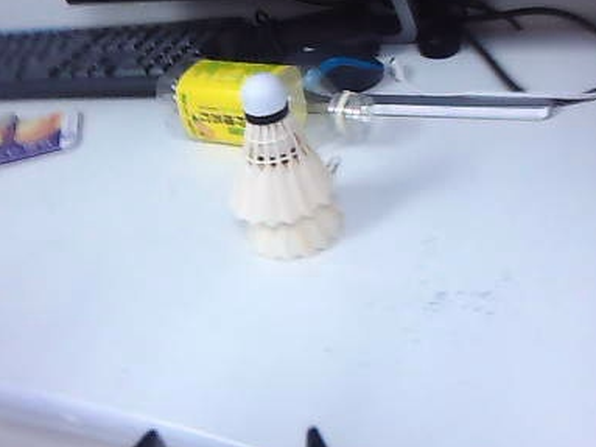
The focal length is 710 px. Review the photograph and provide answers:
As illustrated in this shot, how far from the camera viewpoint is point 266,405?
0.36m

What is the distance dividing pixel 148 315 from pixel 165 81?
21.1 centimetres

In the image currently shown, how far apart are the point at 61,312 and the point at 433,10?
1.334 feet

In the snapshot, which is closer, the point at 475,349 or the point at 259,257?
the point at 475,349

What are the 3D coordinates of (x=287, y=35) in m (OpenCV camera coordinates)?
(-0.010, -0.171, 0.631)

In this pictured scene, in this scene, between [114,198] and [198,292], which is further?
[114,198]

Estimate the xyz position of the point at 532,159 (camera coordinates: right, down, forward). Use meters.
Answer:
(0.157, -0.043, 0.472)

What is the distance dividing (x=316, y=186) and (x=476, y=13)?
30.4 cm

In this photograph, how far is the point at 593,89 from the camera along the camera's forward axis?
0.52m

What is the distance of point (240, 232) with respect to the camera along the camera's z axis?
472 millimetres

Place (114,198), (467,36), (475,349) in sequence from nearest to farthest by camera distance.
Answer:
(475,349) < (114,198) < (467,36)

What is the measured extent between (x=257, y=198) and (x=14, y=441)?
21.1 cm

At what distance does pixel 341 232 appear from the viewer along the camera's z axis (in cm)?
45.1

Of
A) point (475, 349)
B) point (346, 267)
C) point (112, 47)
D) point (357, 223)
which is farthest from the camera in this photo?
point (112, 47)

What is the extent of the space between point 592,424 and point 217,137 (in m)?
0.34

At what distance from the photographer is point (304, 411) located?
0.35 metres

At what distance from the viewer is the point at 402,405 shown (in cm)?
34.2

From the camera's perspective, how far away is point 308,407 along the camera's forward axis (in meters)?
0.35

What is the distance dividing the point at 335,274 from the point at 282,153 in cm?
7.8

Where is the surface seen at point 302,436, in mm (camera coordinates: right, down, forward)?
(2, 99, 340)

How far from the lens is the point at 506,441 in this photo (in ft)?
1.04

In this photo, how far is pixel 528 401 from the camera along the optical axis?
1.084 ft

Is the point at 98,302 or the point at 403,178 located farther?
the point at 403,178
